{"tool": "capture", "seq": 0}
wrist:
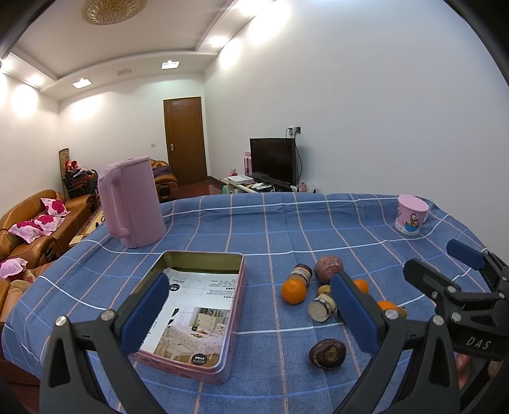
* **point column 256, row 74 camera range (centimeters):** 197.5
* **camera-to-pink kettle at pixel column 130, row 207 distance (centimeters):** 39.9
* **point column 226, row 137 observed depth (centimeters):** 323.3
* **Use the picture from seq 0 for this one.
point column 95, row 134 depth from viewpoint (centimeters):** 292.7
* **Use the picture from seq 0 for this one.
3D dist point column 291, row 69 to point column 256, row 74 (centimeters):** 70.0
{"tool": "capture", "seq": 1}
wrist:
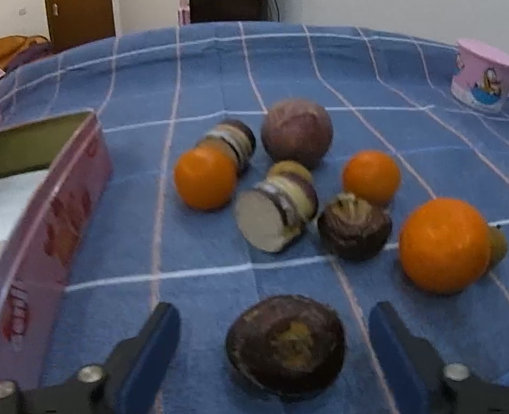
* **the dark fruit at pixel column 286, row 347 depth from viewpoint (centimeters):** 10.1
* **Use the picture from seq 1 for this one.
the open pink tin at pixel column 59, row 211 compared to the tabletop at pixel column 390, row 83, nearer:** open pink tin
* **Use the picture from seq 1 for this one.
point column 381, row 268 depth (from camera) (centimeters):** 15.4
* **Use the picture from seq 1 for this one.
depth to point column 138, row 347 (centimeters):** 8.5
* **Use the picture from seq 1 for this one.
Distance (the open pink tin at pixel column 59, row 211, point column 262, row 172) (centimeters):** 13.3
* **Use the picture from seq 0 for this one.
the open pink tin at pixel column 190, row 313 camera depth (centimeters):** 25.3
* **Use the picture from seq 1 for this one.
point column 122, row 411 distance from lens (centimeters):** 6.1
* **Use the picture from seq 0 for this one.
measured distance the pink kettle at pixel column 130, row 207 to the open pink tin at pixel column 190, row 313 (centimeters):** 29.4
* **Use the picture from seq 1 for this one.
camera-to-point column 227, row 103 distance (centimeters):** 32.4
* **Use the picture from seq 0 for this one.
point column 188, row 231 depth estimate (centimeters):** 50.1
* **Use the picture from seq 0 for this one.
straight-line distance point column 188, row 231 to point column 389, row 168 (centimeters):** 122.9
